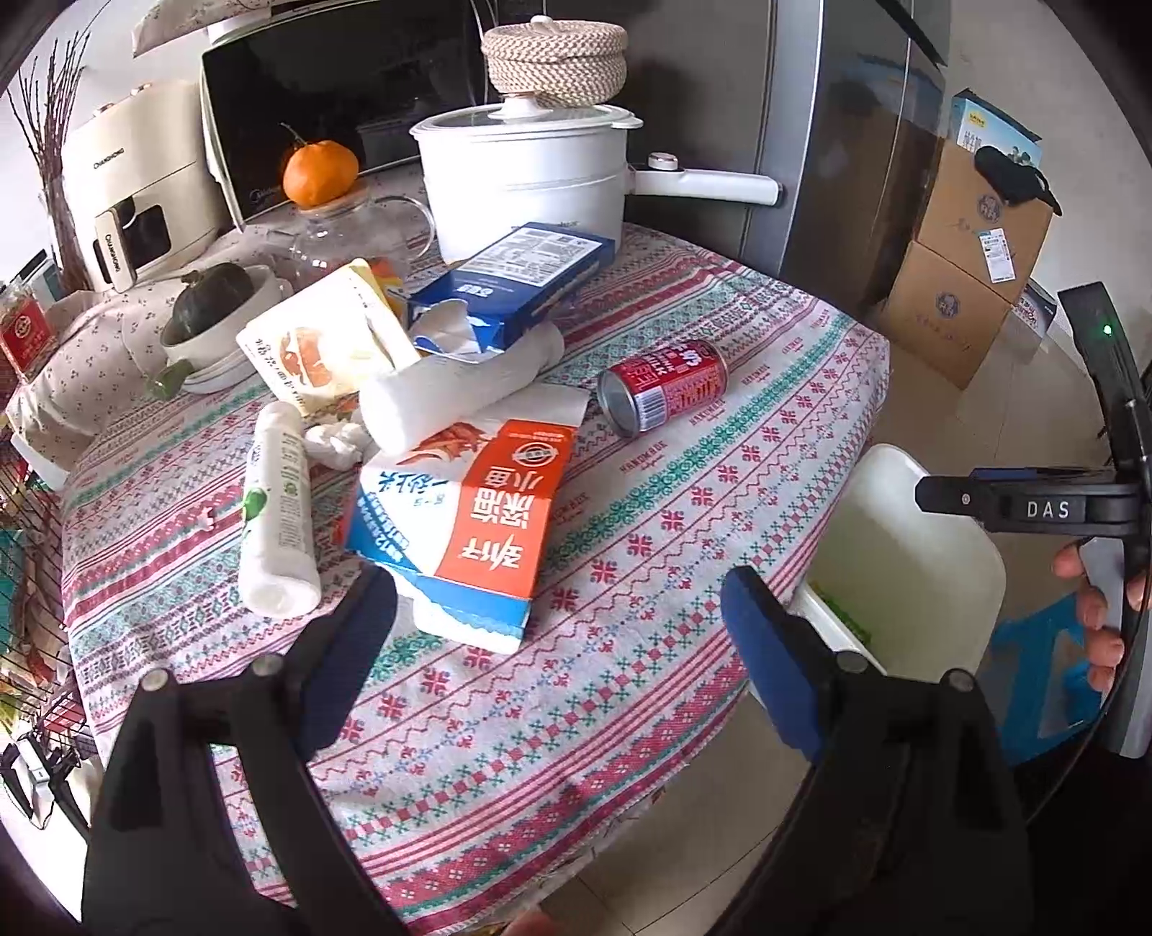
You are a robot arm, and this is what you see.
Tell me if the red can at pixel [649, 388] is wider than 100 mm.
no

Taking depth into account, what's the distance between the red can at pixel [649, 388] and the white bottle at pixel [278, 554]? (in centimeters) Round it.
25

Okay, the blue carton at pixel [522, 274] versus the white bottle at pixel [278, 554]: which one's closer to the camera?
white bottle

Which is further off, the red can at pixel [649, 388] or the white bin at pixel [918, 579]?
white bin

